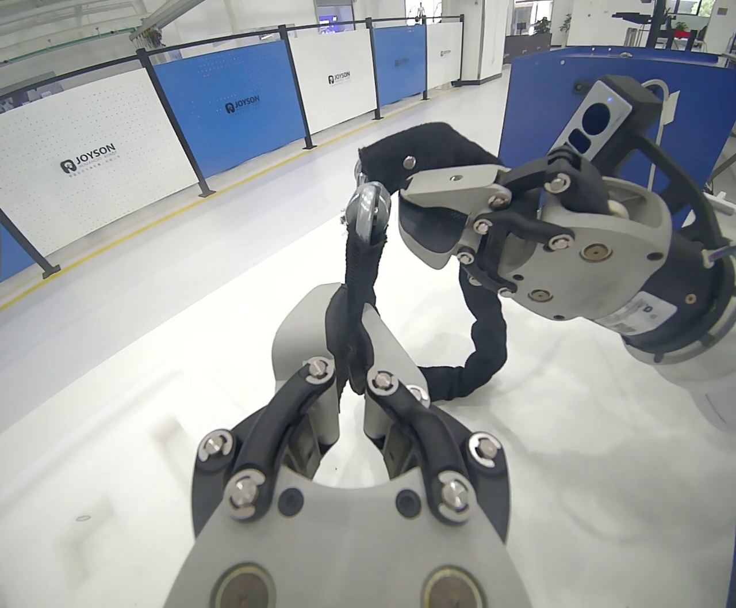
The lock seen at [425, 151] and the point at [565, 37]: which is further from the camera?
a: the point at [565, 37] b: the lock seen at [425, 151]
a
does the camera sit more than 3 m from the point at [390, 57]
a: Yes b: No
a
How far is the point at [246, 174] from me, looking through this camera?
a: 6.38 m b: 13.80 m c: 1.36 m d: 2.95 m
d
Pick the farther one: the point at [125, 88] or the point at [164, 199].
a: the point at [125, 88] b: the point at [164, 199]
b
What's the distance to the point at [616, 39] from the camera position?
a: 14.00 m b: 26.36 m c: 7.43 m d: 3.95 m
d
How far is the point at [186, 359] from me, looking through this camera?
a: 0.07 m b: 0.14 m c: 0.58 m d: 0.28 m
d
